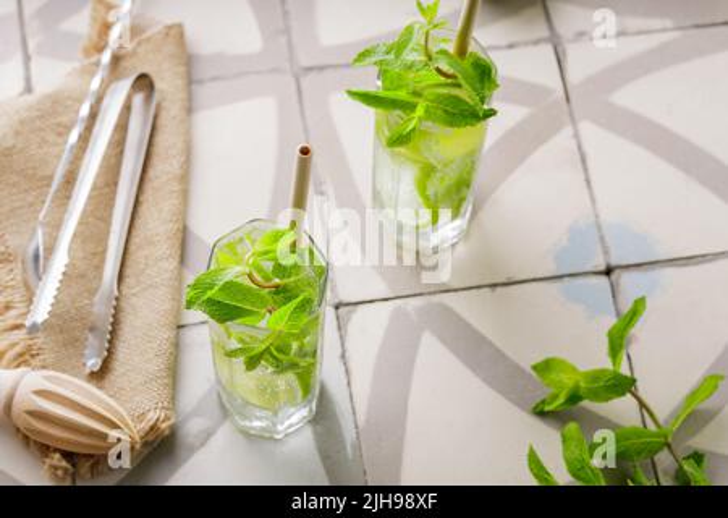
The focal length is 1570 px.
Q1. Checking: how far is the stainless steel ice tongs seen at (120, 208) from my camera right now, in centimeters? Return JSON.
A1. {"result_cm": 97.2}

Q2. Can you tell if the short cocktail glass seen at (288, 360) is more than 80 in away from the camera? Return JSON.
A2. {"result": false}

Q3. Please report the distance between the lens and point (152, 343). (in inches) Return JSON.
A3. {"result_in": 36.8}

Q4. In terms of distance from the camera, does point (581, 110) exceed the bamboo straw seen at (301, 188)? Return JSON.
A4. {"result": true}

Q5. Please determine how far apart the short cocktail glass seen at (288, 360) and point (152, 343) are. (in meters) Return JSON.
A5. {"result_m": 0.118}

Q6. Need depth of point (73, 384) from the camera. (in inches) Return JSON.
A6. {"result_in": 35.4}

